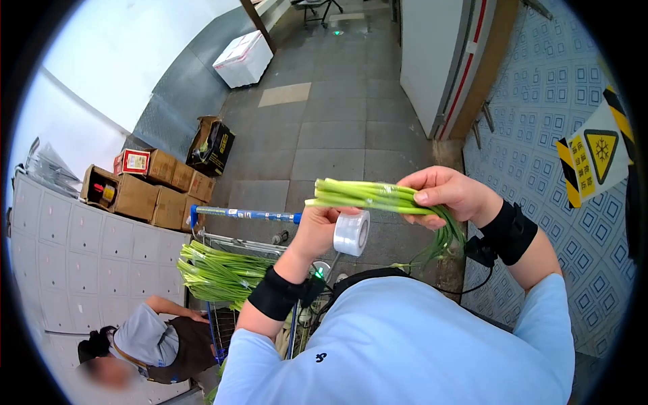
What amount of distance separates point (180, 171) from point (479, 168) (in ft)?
7.65

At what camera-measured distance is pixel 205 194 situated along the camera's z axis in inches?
69.79

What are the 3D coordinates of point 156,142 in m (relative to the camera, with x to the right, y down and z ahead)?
(-1.488, -0.609, 1.307)

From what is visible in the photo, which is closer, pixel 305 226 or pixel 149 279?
pixel 305 226

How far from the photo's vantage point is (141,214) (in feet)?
3.63

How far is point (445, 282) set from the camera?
1.30 metres

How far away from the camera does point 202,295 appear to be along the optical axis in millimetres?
730

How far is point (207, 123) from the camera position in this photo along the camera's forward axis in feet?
5.75

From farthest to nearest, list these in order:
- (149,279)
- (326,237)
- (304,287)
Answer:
(149,279), (304,287), (326,237)

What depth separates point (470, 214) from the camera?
0.25 meters

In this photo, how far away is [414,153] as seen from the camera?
1.59 metres

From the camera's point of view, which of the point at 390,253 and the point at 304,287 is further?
the point at 390,253

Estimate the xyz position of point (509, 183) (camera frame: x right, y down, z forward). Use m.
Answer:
(0.929, -0.138, 0.735)

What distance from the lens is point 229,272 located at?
0.76 metres

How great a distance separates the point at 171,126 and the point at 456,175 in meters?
2.19

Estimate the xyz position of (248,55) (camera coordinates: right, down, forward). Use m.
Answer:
(-0.858, -1.724, 1.715)

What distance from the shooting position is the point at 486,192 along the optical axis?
0.23 metres

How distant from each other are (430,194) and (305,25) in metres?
3.73

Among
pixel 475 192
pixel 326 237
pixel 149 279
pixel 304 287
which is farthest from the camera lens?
pixel 149 279

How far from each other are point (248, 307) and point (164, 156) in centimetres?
158.9

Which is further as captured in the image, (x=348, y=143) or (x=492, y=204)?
(x=348, y=143)

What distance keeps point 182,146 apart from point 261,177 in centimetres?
93.9

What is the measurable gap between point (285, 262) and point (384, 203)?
0.665 feet
